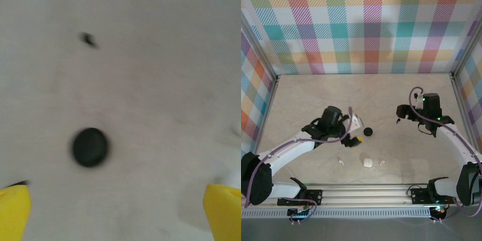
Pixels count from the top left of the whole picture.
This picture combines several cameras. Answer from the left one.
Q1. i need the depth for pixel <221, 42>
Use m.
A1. ~0.293 meters.

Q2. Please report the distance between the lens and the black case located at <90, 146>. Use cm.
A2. ~23.0 centimeters.

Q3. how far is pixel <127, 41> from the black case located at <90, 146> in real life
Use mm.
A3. ~185 millimeters.

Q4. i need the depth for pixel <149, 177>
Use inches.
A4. ~9.0 inches.

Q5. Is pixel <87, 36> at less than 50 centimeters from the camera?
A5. Yep.

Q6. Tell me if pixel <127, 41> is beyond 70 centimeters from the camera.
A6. Nope.

